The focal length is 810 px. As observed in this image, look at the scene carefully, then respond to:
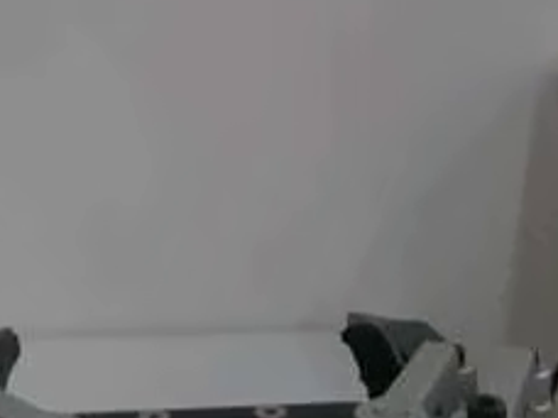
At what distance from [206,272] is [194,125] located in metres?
0.12

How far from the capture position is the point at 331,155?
2.182 ft

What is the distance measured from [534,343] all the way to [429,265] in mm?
114

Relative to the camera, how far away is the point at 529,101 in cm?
68.8

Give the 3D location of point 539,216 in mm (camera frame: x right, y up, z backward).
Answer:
(209, -4, -707)

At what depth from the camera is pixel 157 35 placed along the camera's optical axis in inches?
24.20

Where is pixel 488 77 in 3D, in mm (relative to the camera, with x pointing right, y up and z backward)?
(164, 107, -676)

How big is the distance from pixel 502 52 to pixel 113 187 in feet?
1.08

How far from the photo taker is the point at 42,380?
1.835 ft

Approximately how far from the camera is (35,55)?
59.8cm

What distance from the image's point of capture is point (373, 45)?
65.2 centimetres

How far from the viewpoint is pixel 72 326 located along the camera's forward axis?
0.65m

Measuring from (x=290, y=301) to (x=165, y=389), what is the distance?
16.2 cm

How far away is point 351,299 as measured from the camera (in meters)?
0.70

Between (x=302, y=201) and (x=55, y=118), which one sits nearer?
(x=55, y=118)

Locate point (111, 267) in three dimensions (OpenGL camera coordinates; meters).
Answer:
(-0.137, -0.048, -0.648)

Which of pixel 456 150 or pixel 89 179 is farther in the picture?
pixel 456 150

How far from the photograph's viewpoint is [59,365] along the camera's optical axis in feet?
1.92

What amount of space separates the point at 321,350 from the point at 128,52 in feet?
0.90

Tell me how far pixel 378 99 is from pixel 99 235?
0.817 feet

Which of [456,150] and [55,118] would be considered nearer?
[55,118]
